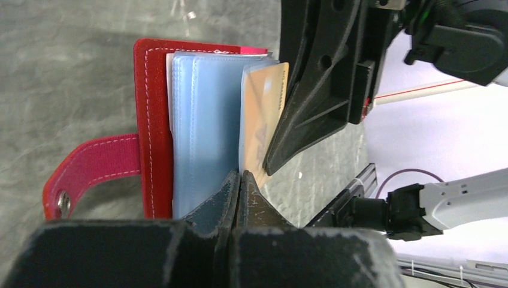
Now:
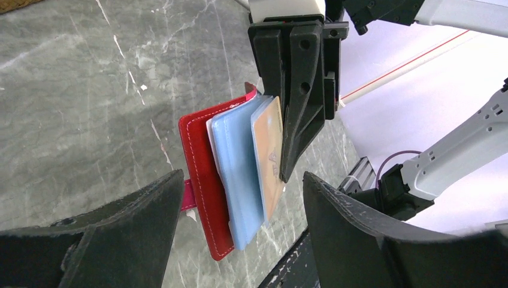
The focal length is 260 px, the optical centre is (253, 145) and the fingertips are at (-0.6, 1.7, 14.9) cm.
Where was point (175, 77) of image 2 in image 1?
[227, 16]
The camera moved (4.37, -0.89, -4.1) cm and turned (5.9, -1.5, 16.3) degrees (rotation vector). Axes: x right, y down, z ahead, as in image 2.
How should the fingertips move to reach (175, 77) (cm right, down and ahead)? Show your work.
In image 1: (227, 16)
Lens distortion: small
With the camera's turn undone = (227, 16) rotated by (-5.9, 1.5, -16.3) degrees = (205, 59)
Disparity in x = 205 − 175 = 30 px
Pixels from centre = 205 − 253 = -48 px
Depth = (focal length × move right − pixels from centre × move ahead) / disparity = (260 × 4.37 − (-48) × (-4.1)) / 30 = (1136.2 − 196.8) / 30 = 939.4 / 30 = 31.3 cm
Right of the camera = (x − centre x) × depth / focal length = (175 − 253) × 31.3 / 260 = -9.4 cm
Down from the camera = (y − centre y) × depth / focal length = (77 − 145) × 31.3 / 260 = -8.2 cm
From the fingertips = (right, down, depth) − fingertips = (-9.4, -8.2, 31.3) − (-0.6, 1.7, 14.9) = (-8.8, -9.9, 16.4) cm
Between the fingers? no
